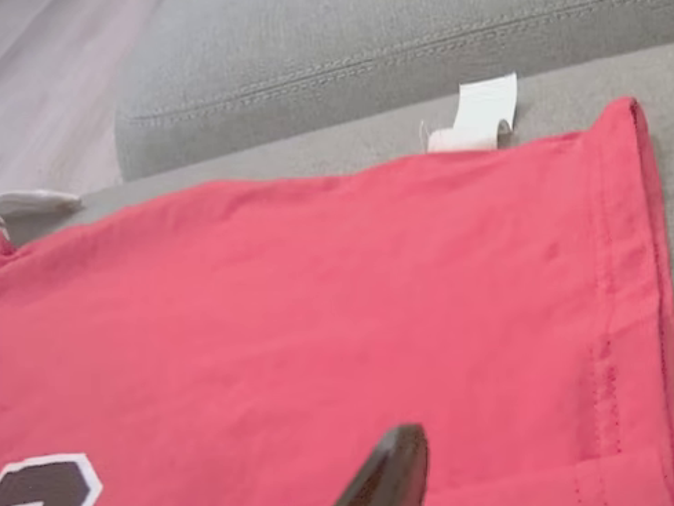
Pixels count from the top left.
<question>Depth estimate for point (31, 221), please. Round it.</question>
<answer>14 inches</answer>
<question>Point (33, 46) is how far from point (181, 305)? Round it.</question>
<answer>77 inches</answer>
<question>Distance, point (17, 374) to point (616, 122)? Round it.</question>
<answer>8 inches</answer>
<question>What's the 3D distance point (31, 221) to point (22, 54)? Round it.</question>
<answer>71 inches</answer>
<question>Need to know how much deeper point (33, 46) is than point (181, 305). Round it.</question>
<answer>70 inches</answer>
<question>how about point (616, 122), is it farther than 20 inches from the camera</question>
<answer>no</answer>
<question>Tell me which of point (17, 374) and point (19, 97) sits nearer to the lens.</question>
<answer>point (17, 374)</answer>
